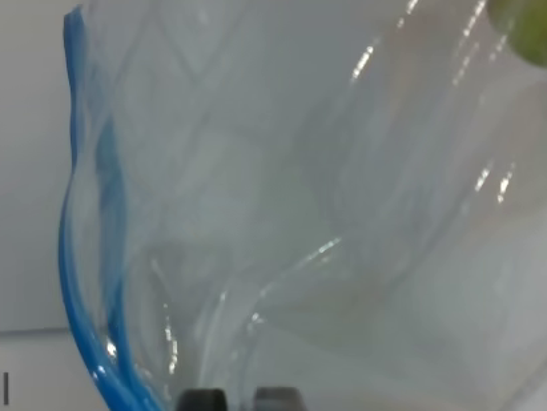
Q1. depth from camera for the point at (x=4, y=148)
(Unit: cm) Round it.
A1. Looks like 58 centimetres.

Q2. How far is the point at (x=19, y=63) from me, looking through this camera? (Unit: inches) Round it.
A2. Approximately 22 inches.

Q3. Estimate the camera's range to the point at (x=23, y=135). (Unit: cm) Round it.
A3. Roughly 58 centimetres from the viewpoint.

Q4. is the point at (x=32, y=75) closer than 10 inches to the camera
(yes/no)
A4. no

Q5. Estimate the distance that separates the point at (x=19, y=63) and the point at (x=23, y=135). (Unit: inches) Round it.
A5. I get 2 inches.

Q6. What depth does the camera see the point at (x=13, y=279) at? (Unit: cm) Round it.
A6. The point at (x=13, y=279) sits about 63 centimetres away.

